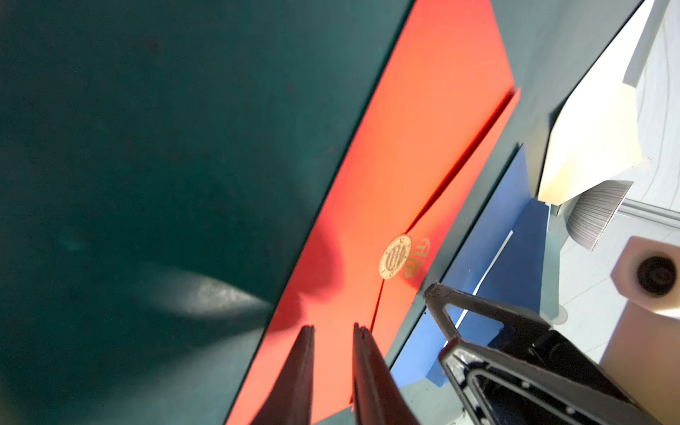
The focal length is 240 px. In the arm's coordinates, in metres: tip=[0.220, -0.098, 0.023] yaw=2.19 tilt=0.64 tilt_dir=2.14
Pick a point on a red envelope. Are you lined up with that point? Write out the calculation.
Red envelope: pixel (445, 99)
Spot straight below the gripper: (317, 313)
Offset right in the picture ≈ 0.070 m
Offset up in the picture ≈ 0.077 m
Picture right, in the arm's axes = (cos(yaw), sin(yaw)) = (cos(2.19), sin(2.19)) = (-0.580, 0.814)
Picture up, in the arm's axes = (-sin(yaw), cos(yaw)) = (-0.814, -0.580)
Move = offset right × picture right + offset up × picture up = 0.070 × (-0.580, 0.814) + 0.077 × (-0.814, -0.580) = (-0.103, 0.012) m
Target = tip + move = (0.220, -0.098) + (-0.103, 0.012) = (0.117, -0.086) m
Length of the move = √((-0.103)² + 0.012²) = 0.104 m
Lined up (within 0.02 m)? 0.104 ≥ 0.02, so no
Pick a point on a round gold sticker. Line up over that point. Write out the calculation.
Round gold sticker: pixel (395, 255)
Spot straight below the gripper: (317, 313)
Offset right in the picture ≈ 0.049 m
Offset up in the picture ≈ 0.005 m
Picture right, in the arm's axes = (cos(yaw), sin(yaw)) = (cos(2.19), sin(2.19)) = (-0.580, 0.814)
Picture up, in the arm's axes = (-sin(yaw), cos(yaw)) = (-0.814, -0.580)
Move = offset right × picture right + offset up × picture up = 0.049 × (-0.580, 0.814) + 0.005 × (-0.814, -0.580) = (-0.032, 0.037) m
Target = tip + move = (0.220, -0.098) + (-0.032, 0.037) = (0.188, -0.061) m
Length of the move = √((-0.032)² + 0.037²) = 0.049 m
Lined up before moving (within 0.02 m)? 0.049 ≥ 0.02, so no
